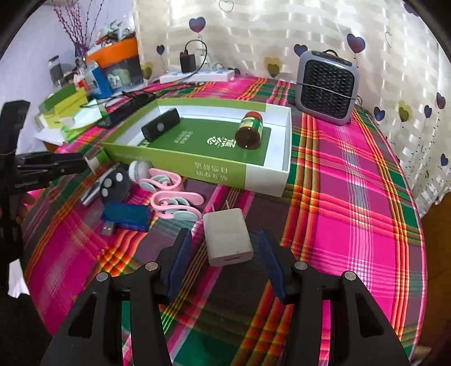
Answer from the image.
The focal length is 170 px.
If I nudge the grey fan at x=327, y=87 away from the white charger plug at x=227, y=238, which way does it travel in the photo, right or left?
Right
Going by the picture, should the blue USB stick at x=125, y=215 be shifted right or left to make it more off-centre?
Left
Tap the black remote at x=114, y=183 on its left side, camera view. Does the black remote at x=114, y=183 end up closer or farther, relative to the brown bottle at x=250, y=130?
Closer
In the camera image, the grey fan at x=327, y=87 is absent from which side of the blue USB stick at x=125, y=215: left or right?
Left
Is the sign of range_to(the blue USB stick at x=125, y=215) minus range_to(the grey fan at x=327, y=87) negative or positive?
Negative
If you cropped rows off the bottom of the photo one at a time, which of the white charger plug at x=227, y=238 or the brown bottle at x=250, y=130 would disappear first?
The white charger plug
